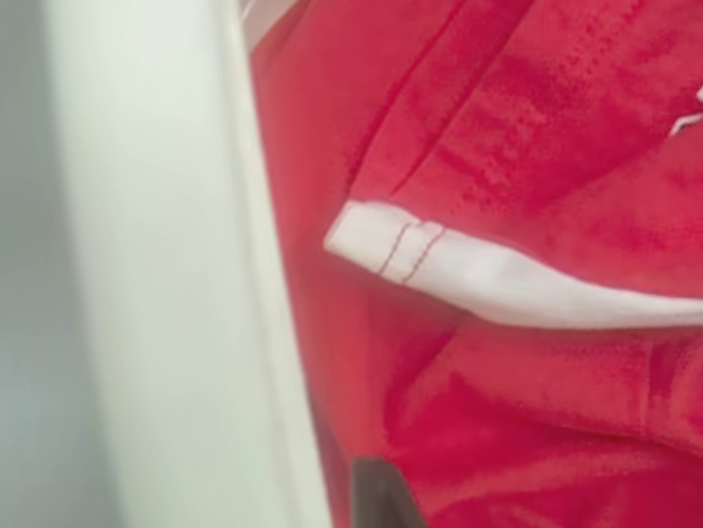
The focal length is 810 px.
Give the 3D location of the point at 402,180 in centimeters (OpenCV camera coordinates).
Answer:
(1.1, -1.7, 18.0)

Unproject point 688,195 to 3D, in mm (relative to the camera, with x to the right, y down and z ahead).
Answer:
(66, -13, 164)

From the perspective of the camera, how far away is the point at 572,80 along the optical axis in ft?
0.578

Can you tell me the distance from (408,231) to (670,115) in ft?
0.200

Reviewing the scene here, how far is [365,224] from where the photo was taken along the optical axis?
0.163 metres

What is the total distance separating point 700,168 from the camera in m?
0.165

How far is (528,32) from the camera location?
0.571 feet

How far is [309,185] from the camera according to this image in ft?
0.598

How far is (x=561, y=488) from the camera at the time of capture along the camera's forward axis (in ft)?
0.584

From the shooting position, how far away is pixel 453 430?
0.181m

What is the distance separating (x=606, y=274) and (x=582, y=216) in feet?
0.044

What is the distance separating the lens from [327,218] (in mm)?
177

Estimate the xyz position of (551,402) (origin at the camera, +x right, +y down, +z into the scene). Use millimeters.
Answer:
(43, 30, 174)

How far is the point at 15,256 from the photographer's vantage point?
8.25 inches
